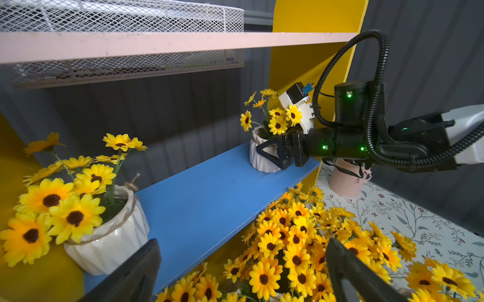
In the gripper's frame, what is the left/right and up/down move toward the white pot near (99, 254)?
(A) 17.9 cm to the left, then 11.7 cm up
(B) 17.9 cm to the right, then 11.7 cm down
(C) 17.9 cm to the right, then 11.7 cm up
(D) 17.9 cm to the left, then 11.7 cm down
D
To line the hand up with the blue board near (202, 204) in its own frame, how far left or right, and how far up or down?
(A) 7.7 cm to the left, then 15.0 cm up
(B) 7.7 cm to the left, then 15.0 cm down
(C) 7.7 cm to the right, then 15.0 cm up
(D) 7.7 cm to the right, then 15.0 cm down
B
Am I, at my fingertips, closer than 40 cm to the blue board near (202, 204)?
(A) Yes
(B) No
A
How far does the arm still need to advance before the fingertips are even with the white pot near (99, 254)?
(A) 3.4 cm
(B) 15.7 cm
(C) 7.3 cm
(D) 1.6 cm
C
